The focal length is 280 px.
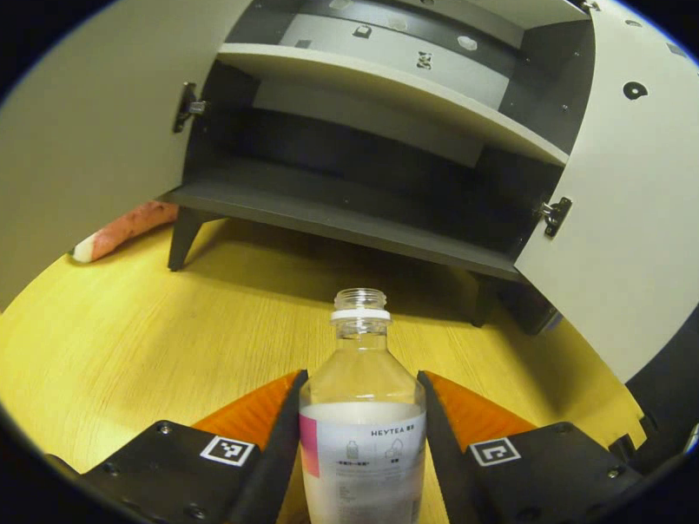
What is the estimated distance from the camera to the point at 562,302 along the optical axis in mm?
243

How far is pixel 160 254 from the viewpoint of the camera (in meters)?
0.34

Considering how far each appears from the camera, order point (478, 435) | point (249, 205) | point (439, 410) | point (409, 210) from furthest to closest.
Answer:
point (409, 210), point (249, 205), point (439, 410), point (478, 435)

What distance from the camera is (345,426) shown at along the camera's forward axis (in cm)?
9.1

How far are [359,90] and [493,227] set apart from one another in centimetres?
32.3

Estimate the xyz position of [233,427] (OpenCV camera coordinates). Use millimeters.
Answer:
(-46, 72, 82)

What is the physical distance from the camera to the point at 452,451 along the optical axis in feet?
0.23

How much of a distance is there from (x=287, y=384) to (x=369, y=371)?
4.7 centimetres

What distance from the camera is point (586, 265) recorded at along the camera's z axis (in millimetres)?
217

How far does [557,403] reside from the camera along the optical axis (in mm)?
260

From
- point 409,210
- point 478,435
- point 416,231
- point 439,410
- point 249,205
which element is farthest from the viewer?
point 409,210

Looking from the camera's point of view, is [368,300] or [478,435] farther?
[368,300]

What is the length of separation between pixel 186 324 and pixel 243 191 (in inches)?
7.00

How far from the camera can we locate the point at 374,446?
8.6cm

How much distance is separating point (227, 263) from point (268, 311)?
11.4cm

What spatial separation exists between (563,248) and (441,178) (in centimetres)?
32.2

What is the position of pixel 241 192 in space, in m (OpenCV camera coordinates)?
(-0.121, -0.088, 0.286)

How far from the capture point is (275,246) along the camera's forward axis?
438mm

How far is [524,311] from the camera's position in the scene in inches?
16.53

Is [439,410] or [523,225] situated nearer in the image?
[439,410]

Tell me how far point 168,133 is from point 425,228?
0.33 metres

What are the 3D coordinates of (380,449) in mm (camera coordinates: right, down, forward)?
(11, 85, 86)

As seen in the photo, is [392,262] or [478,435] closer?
[478,435]
